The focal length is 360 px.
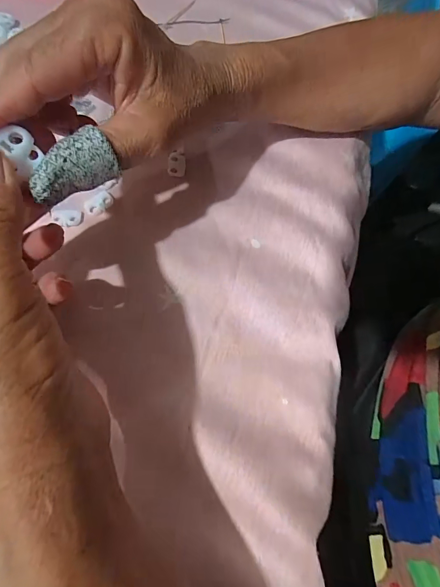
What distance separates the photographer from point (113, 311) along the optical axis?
8.08 inches

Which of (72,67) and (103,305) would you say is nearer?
(72,67)

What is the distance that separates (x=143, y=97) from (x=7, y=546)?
16.4 cm

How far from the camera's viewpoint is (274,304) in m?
0.22

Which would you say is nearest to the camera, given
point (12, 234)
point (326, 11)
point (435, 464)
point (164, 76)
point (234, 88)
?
point (12, 234)

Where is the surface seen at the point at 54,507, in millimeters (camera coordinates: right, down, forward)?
(-47, 58, 109)

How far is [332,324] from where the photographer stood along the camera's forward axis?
0.710ft

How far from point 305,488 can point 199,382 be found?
0.07m

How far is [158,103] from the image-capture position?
15.4cm

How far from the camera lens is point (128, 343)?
201 millimetres

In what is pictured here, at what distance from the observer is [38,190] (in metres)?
0.13

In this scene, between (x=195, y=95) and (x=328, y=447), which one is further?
(x=328, y=447)

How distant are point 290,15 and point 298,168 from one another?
18.2cm

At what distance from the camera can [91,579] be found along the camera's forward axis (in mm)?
112

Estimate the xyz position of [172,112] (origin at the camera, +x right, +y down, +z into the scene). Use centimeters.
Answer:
(-2.2, -8.5, 15.7)

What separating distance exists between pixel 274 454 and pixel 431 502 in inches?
3.37

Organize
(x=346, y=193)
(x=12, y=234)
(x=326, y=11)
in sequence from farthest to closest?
(x=326, y=11), (x=346, y=193), (x=12, y=234)

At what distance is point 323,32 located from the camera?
0.24 meters

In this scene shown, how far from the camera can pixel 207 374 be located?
0.658 ft

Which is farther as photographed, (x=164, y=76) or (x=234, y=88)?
(x=234, y=88)

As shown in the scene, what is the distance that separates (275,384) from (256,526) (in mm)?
60

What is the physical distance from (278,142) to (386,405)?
0.19 metres

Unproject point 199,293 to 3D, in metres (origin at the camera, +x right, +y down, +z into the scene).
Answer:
(-0.013, -0.001, 0.214)
